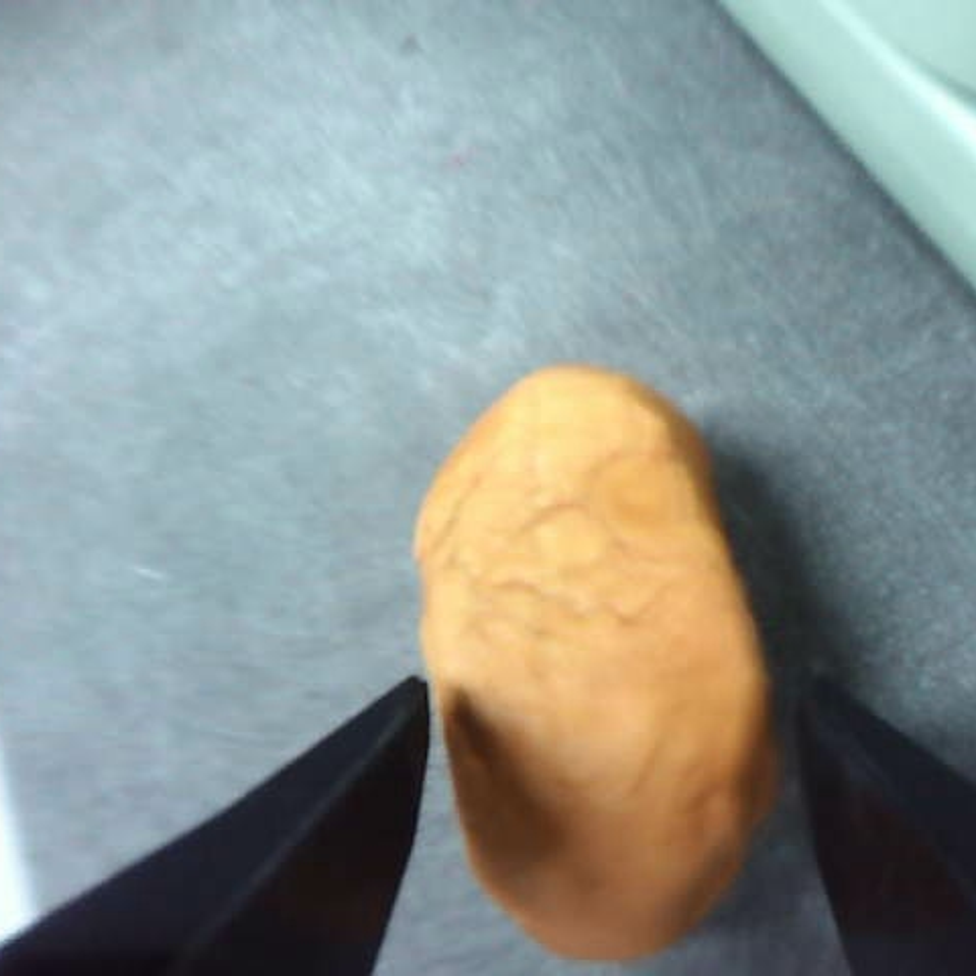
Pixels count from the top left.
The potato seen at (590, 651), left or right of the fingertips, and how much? left: 0.003 m
